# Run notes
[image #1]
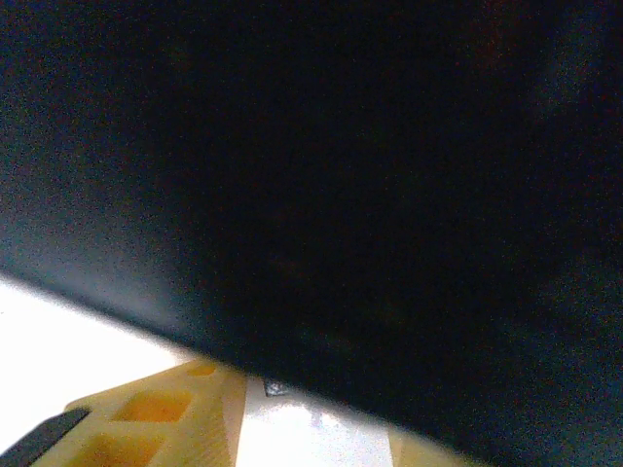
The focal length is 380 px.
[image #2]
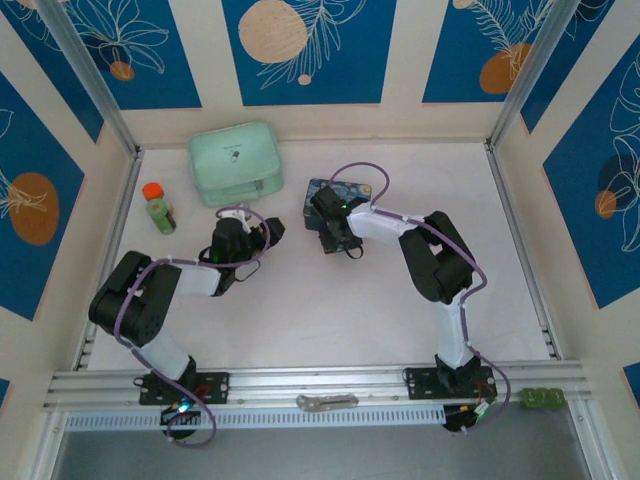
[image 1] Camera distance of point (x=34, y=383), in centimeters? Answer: 9
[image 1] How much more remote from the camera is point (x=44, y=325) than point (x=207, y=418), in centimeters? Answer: 3
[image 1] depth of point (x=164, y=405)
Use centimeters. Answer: 7
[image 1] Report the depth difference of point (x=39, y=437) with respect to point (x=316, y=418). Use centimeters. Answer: -4
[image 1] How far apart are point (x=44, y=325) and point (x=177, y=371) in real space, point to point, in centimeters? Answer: 4
